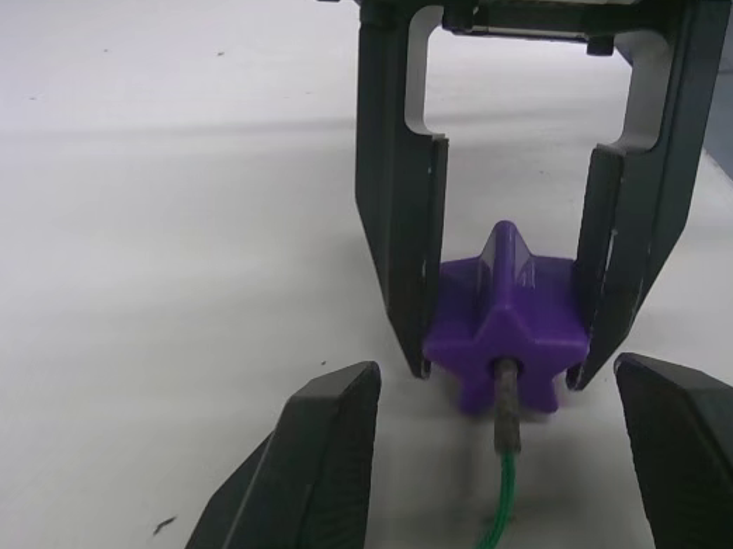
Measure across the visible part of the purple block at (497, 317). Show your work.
Physical span ≈ 2.8 cm
Opposite edges: (433, 319), (577, 316)
Span in pixels = sqrt((577 - 433)^2 + (319 - 316)^2) = 144 px
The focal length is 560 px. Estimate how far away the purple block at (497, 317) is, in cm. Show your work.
Depth = focal length * physical span / span in pixels = 560 * 2.8 / 144 = 10.9 cm
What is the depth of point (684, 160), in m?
0.096
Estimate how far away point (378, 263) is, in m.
0.106
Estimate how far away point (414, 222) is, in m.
0.102
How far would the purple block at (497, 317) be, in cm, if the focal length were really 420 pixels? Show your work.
Depth = focal length * physical span / span in pixels = 420 * 2.8 / 144 = 8.2 cm
